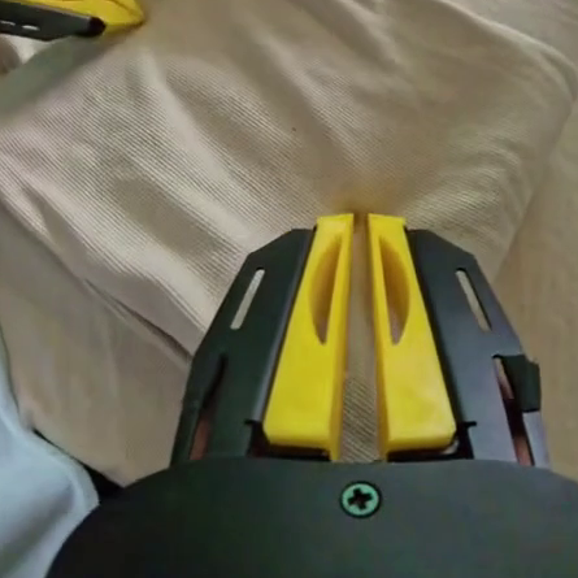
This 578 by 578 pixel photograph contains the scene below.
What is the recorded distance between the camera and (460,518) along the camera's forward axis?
4.5 centimetres

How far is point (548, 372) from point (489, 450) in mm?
197

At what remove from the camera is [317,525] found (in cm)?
4.9

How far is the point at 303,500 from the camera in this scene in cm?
5.2

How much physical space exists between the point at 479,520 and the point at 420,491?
10 mm

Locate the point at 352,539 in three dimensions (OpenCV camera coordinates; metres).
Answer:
(0.008, 0.037, 0.047)

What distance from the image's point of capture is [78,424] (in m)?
0.198

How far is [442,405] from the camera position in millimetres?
66

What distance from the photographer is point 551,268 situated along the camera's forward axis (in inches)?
8.04

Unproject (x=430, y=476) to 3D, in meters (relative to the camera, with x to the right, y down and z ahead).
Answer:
(0.021, 0.030, 0.051)

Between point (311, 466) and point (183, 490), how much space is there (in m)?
0.021

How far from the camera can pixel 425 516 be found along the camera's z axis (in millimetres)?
47

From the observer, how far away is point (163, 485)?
5.6 centimetres

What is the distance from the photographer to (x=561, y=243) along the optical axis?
0.670 feet

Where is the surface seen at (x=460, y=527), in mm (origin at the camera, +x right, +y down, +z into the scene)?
(23, 37, 44)
